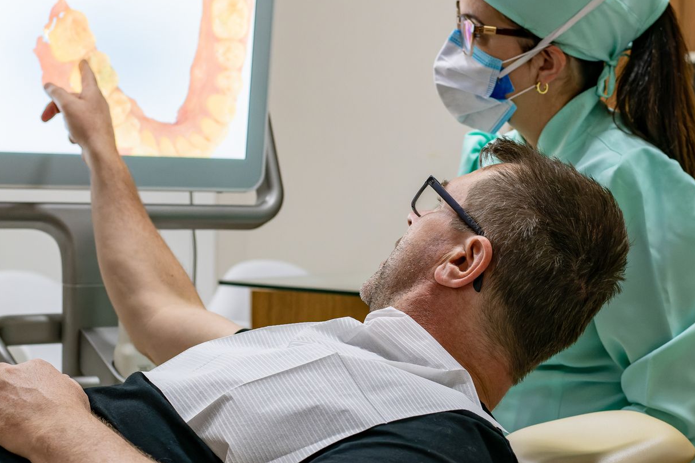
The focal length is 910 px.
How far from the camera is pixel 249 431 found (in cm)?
85

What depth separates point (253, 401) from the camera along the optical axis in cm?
87

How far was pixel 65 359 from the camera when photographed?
59.6 inches

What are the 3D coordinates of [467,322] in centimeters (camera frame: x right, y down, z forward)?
(13, 10, 102)

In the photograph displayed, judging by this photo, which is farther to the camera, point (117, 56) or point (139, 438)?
point (117, 56)

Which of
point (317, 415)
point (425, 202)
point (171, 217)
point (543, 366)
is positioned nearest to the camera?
point (317, 415)

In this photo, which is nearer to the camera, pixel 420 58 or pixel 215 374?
pixel 215 374

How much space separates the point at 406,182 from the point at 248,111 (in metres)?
2.55

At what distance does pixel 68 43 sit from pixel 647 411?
100cm

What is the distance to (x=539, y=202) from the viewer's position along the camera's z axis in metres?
1.03

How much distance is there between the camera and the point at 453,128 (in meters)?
3.95

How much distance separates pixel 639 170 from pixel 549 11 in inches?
12.0

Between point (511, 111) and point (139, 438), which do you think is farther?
point (511, 111)

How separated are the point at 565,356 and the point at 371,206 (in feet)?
9.62

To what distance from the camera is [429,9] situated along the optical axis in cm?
403

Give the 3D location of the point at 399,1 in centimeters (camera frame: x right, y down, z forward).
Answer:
(23, -104, 411)

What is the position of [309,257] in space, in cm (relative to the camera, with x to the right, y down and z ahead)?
(-18, 12, 438)

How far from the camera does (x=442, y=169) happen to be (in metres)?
3.98

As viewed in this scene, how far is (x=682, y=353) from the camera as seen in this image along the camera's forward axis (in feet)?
3.87

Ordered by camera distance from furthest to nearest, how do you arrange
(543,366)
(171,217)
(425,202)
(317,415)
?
(425,202)
(171,217)
(543,366)
(317,415)

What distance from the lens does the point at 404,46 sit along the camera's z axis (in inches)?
161

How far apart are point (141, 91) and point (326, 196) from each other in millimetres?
2846

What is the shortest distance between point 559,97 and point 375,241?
2732mm
